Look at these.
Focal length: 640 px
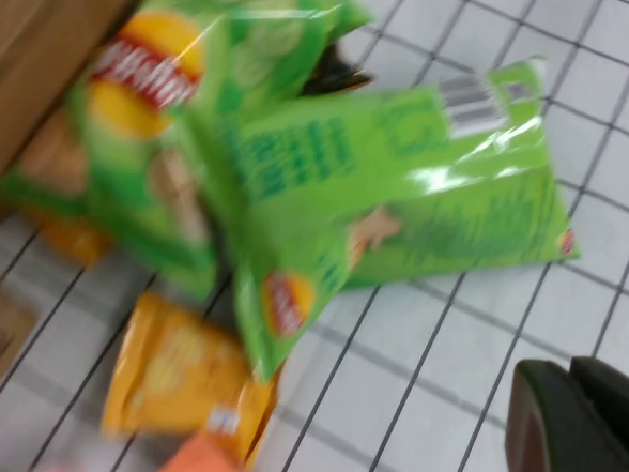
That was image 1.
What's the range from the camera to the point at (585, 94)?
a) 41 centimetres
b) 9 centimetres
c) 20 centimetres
a
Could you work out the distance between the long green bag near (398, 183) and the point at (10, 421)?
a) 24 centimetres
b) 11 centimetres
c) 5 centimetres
a
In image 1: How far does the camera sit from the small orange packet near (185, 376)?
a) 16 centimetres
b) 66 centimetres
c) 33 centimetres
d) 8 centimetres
c
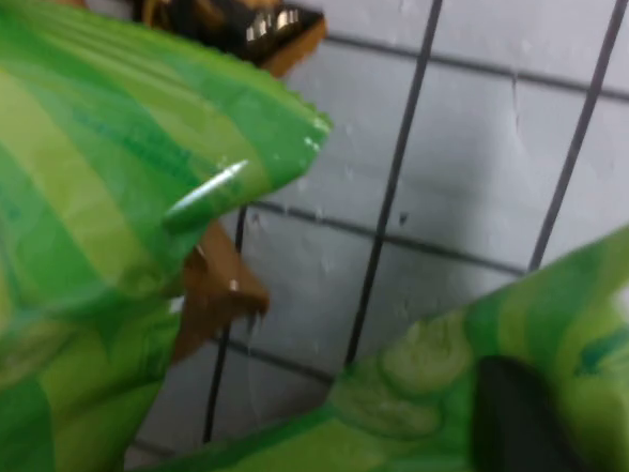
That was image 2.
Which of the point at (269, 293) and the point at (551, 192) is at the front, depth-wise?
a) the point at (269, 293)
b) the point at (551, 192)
b
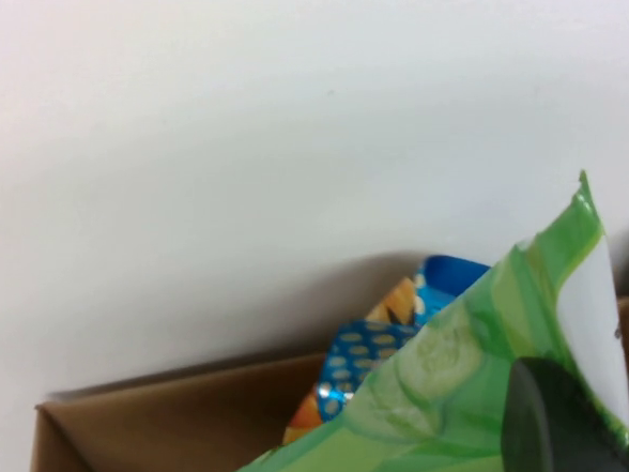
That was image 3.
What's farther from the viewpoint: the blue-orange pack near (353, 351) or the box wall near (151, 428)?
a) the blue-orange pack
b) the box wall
b
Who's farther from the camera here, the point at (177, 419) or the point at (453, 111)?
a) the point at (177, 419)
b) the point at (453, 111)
a
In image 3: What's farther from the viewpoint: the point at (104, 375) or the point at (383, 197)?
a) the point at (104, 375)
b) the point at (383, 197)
a
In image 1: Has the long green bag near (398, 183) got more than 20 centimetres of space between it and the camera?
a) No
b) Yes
b
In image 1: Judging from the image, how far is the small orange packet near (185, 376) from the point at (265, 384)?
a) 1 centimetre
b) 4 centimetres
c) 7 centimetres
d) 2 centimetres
b
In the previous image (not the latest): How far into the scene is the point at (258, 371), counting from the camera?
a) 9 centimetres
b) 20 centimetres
b
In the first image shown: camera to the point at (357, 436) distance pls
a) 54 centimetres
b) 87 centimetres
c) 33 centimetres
c
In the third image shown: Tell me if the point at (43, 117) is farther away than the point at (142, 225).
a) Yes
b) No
b
